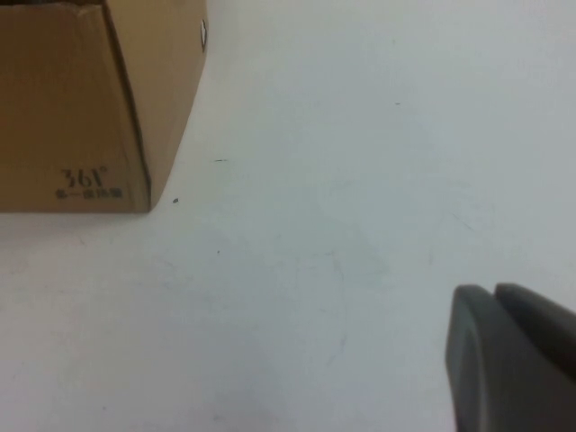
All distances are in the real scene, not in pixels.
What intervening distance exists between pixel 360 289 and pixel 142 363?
0.111 m

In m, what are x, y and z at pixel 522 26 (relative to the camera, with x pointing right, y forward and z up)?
(0.220, 0.497, 0.178)

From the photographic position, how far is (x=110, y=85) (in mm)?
260

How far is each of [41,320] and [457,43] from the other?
39.7 cm

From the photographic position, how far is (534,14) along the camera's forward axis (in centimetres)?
51.7

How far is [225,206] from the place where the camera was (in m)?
0.324

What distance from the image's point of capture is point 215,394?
0.770ft

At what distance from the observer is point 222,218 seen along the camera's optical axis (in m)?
0.316

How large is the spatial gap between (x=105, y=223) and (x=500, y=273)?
219 millimetres

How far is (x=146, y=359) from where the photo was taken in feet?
0.815

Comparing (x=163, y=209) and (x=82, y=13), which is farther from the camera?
(x=163, y=209)

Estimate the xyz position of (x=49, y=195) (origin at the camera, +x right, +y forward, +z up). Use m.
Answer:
(-0.132, 0.313, 0.015)

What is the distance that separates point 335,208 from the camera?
321 millimetres

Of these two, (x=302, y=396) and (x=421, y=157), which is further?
(x=421, y=157)

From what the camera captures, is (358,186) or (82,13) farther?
(358,186)

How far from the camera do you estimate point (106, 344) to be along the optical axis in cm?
25.4

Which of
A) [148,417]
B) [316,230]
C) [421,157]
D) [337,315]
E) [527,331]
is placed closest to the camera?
[527,331]

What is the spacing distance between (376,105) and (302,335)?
0.698ft

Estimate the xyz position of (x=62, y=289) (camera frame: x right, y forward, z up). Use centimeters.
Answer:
(-11.2, 28.0, -3.4)

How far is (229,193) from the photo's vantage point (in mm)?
333

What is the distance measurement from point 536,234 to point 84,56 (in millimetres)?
251

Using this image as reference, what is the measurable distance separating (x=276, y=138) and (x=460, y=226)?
0.454 feet

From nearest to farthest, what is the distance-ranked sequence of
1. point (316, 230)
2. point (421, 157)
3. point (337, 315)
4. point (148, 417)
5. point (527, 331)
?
point (527, 331)
point (148, 417)
point (337, 315)
point (316, 230)
point (421, 157)
